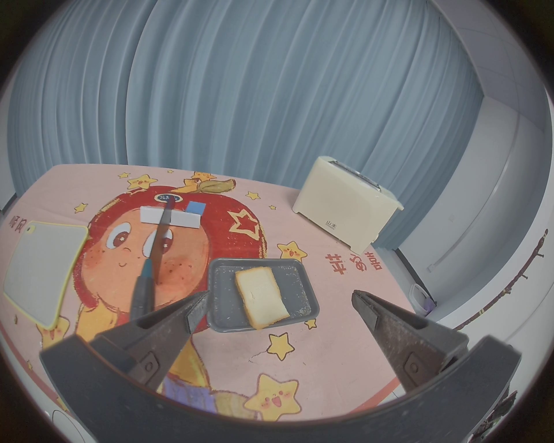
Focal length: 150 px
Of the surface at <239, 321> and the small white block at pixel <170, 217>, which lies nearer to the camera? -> the surface at <239, 321>
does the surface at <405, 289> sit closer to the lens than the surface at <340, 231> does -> no
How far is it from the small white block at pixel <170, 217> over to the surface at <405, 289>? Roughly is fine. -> about 237 cm
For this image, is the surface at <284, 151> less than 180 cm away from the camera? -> yes
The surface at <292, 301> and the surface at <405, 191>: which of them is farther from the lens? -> the surface at <405, 191>
